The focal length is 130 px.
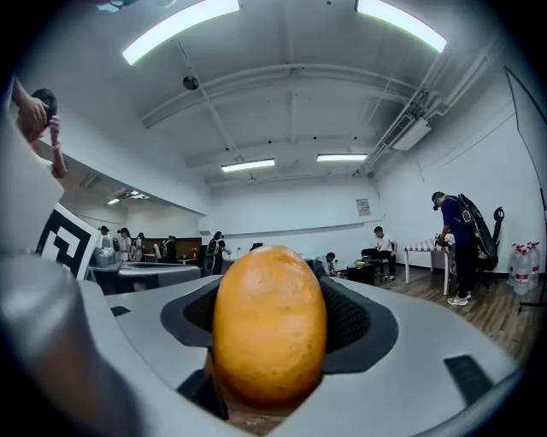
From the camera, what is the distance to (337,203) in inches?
158.51

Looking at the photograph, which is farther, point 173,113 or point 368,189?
point 368,189

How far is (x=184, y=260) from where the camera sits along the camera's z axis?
145.92 inches

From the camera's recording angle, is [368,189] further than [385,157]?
Yes

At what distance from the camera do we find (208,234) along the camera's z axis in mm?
4386

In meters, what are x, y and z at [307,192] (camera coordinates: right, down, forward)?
(1.104, -0.718, 4.232)

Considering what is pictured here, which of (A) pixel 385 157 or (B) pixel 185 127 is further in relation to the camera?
(A) pixel 385 157

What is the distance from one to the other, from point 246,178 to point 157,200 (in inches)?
104.41

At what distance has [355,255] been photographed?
12.057ft

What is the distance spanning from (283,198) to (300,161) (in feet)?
4.289

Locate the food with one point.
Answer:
(268, 323)

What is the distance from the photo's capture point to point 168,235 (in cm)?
458.4

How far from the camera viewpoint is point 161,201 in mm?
2681

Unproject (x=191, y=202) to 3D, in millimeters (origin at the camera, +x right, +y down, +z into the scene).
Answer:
(-2488, -334, 3491)

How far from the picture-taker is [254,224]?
427.2 cm

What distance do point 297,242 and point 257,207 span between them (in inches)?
69.41

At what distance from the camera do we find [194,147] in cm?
287.3

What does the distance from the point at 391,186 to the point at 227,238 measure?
562.9 cm
